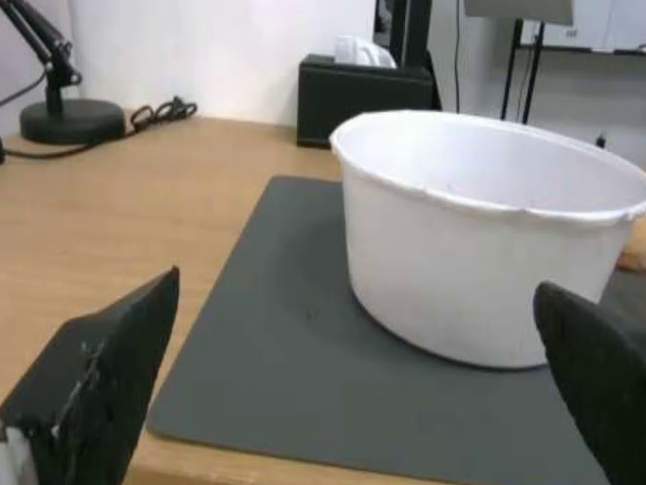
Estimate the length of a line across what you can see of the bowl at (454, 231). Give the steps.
Actual span ≈ 17.8 cm
Endpoints: (344, 200), (609, 276)
Span in pixels = √((609 − 344)² + (276 − 200)²) = 276 px
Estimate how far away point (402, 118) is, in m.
0.441
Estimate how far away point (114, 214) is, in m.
0.499
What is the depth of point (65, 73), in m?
0.674
